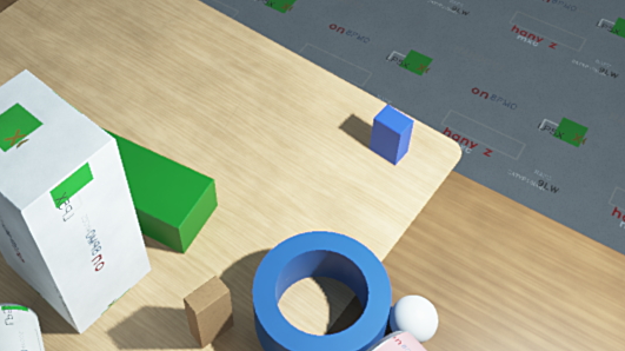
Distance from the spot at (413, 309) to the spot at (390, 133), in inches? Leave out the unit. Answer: 7
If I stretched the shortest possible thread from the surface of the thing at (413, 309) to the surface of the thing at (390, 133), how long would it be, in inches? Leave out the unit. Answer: 6
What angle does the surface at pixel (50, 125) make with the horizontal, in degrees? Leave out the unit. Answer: 0
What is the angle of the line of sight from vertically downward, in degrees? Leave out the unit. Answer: 35
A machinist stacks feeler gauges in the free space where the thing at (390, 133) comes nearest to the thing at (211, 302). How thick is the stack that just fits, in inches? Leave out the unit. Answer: 9
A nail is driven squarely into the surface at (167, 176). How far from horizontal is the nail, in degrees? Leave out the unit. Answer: 90
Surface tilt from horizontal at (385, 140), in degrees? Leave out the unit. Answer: 90
